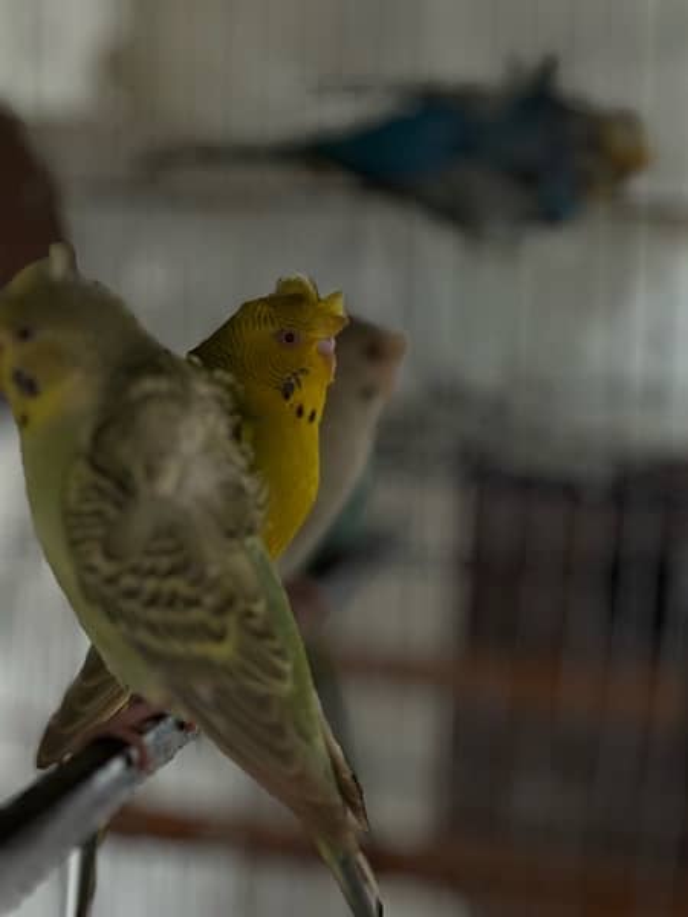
| grip width for the yellow-faced budgerigar at pixel (271, 447) | 46 mm |
| the yellow-faced budgerigar at pixel (271, 447) z-depth | 412 mm |
